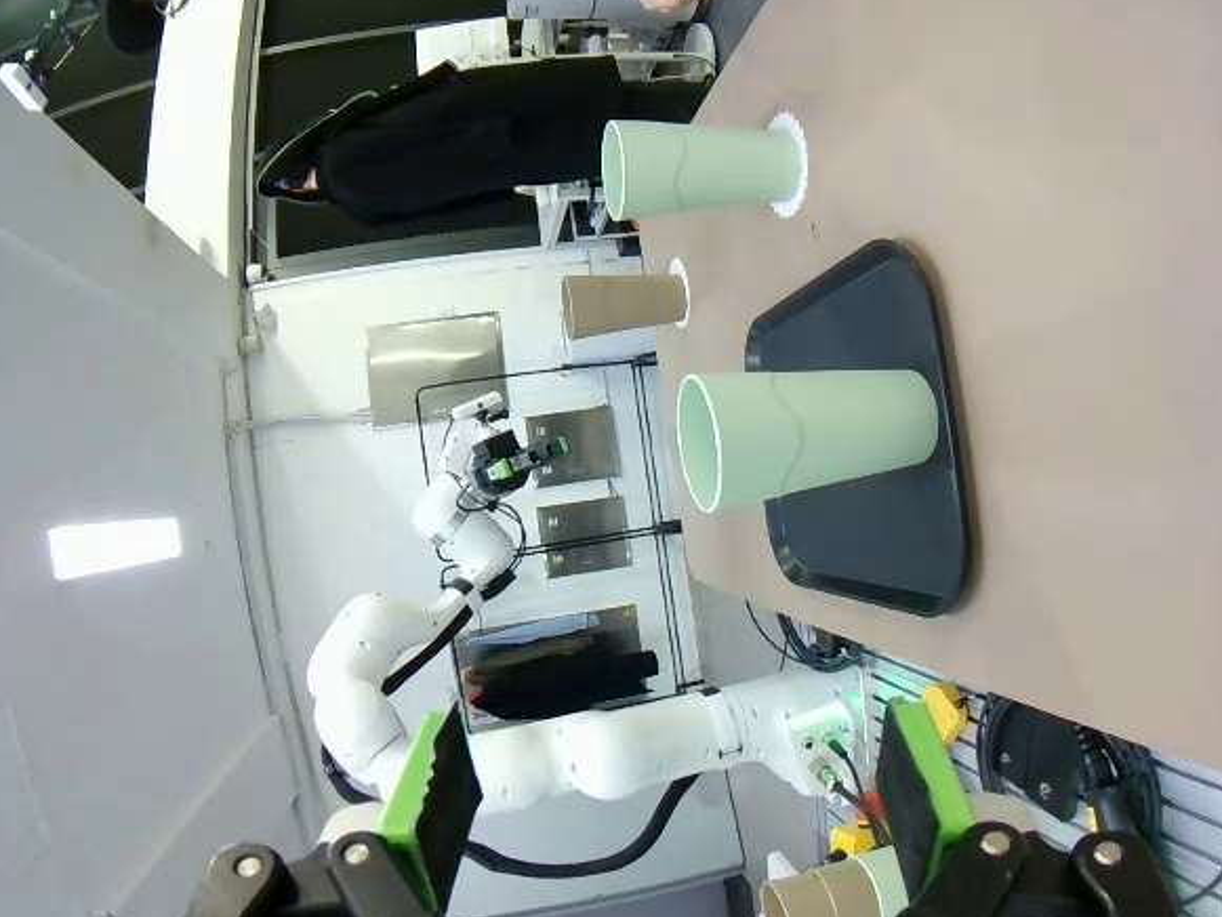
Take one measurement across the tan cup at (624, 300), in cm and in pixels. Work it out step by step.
Actual span ≈ 6.8 cm
Edges: (624, 276), (624, 329)
Span in pixels = 329 − 276 = 53 px
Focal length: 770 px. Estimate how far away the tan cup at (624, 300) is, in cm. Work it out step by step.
Distance = focal length × actual span / span in pixels = 770 × 6.8 / 53 = 98.8 cm
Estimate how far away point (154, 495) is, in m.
2.71
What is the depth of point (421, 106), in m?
2.11
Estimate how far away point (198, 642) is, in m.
2.97
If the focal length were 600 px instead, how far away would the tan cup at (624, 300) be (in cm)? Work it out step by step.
Distance = focal length × actual span / span in pixels = 600 × 6.8 / 53 = 77.0 cm
